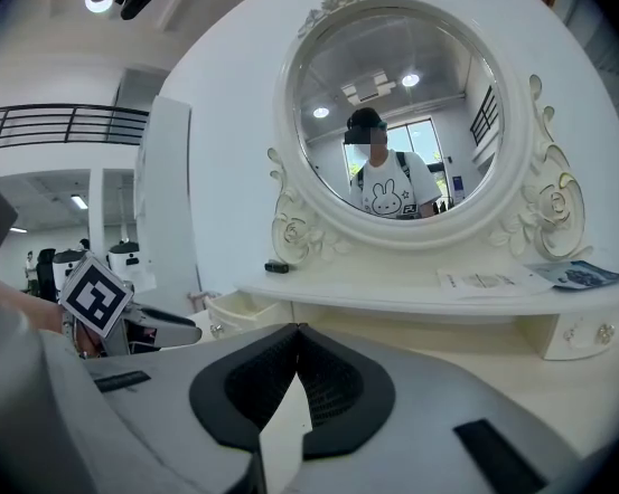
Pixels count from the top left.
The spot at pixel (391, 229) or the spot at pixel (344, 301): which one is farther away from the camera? The spot at pixel (391, 229) sits farther back.
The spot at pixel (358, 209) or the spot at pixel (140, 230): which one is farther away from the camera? The spot at pixel (140, 230) sits farther back.
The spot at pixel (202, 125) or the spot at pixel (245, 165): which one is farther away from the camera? The spot at pixel (202, 125) sits farther back.
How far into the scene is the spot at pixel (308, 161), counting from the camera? Depth: 14 inches.
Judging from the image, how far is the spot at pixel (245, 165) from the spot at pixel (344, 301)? Approximately 20 inches.
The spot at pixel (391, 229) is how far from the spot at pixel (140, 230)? It comes to 46 inches.
